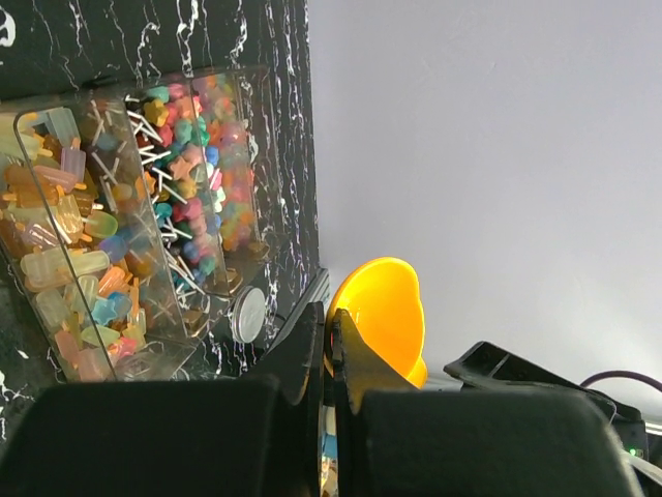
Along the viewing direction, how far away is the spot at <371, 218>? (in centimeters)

about 90.5 cm

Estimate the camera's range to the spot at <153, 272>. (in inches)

about 13.8 in

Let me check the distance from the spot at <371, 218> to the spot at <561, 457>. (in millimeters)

about 883 mm

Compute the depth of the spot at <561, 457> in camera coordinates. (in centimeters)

about 3.0 cm

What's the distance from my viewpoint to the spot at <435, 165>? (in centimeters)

about 81.5 cm

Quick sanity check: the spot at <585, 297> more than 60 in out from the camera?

no

